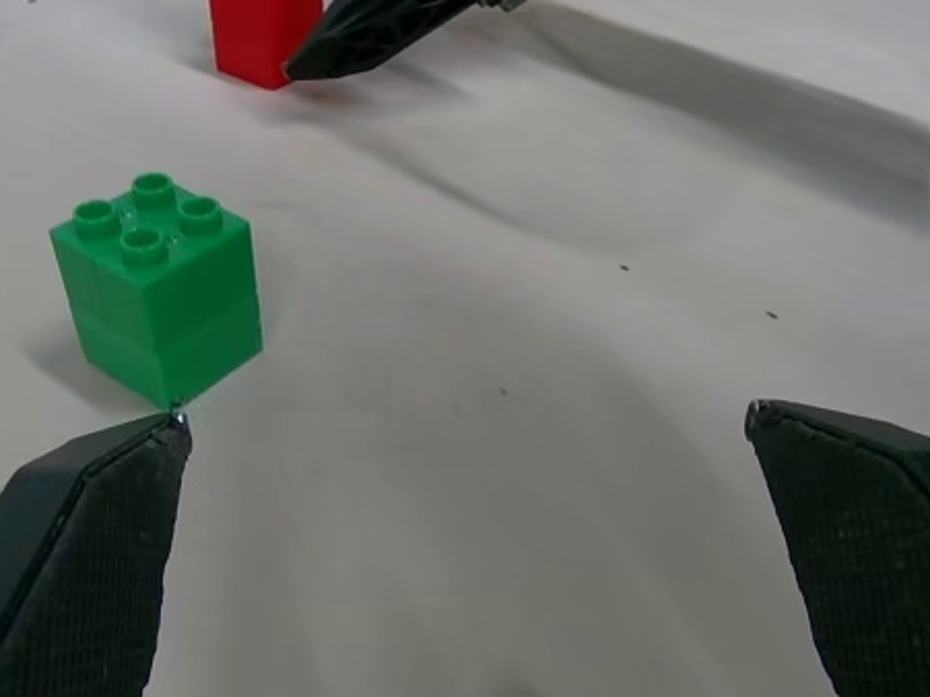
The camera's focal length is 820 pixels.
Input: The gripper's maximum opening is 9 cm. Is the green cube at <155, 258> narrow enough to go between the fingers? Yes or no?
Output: yes
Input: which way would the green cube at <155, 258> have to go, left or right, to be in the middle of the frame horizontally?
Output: right
